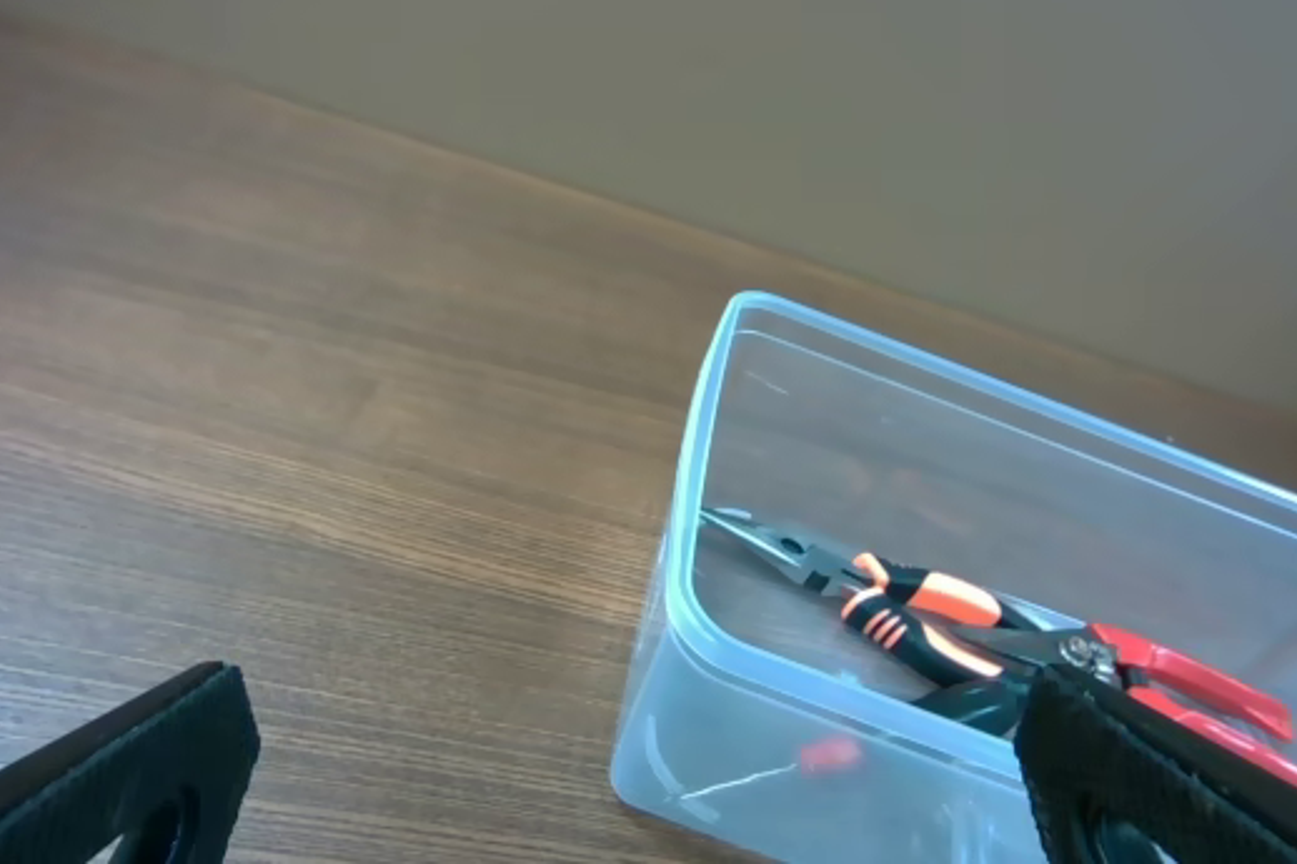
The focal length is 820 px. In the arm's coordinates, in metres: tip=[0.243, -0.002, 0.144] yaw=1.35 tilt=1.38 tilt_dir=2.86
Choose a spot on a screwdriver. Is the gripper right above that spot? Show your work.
Screwdriver: pixel (832, 752)
Where the gripper would land: below the image
Error right in the image ≈ 0.079 m
Error up in the image ≈ 0.056 m
Image right, in the arm's axes = (cos(yaw), sin(yaw)) = (cos(1.35), sin(1.35)) = (0.219, 0.976)
Image up, in the arm's axes = (-sin(yaw), cos(yaw)) = (-0.976, 0.219)
Move = error right · image right + error up · image up = 0.079 · (0.219, 0.976) + 0.056 · (-0.976, 0.219) = (-0.037, 0.089) m
New position = tip + move = (0.243, -0.002) + (-0.037, 0.089) = (0.206, 0.087) m
Distance to move = √((-0.037)² + 0.089²) = 0.096 m
Lined up (within 0.02 m)? 0.096 ≥ 0.02, so no
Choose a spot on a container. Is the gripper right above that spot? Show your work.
Container: pixel (860, 439)
Where the gripper would land: below the image
Error right in the image ≈ 0.128 m
Error up in the image ≈ 0.212 m
Image right, in the arm's axes = (cos(yaw), sin(yaw)) = (cos(1.35), sin(1.35)) = (0.219, 0.976)
Image up, in the arm's axes = (-sin(yaw), cos(yaw)) = (-0.976, 0.219)
Move = error right · image right + error up · image up = 0.128 · (0.219, 0.976) + 0.212 · (-0.976, 0.219) = (-0.179, 0.171) m
New position = tip + move = (0.243, -0.002) + (-0.179, 0.171) = (0.064, 0.169) m
Distance to move = √((-0.179)² + 0.171²) = 0.248 m
Lined up (within 0.02 m)? 0.248 ≥ 0.02, so no
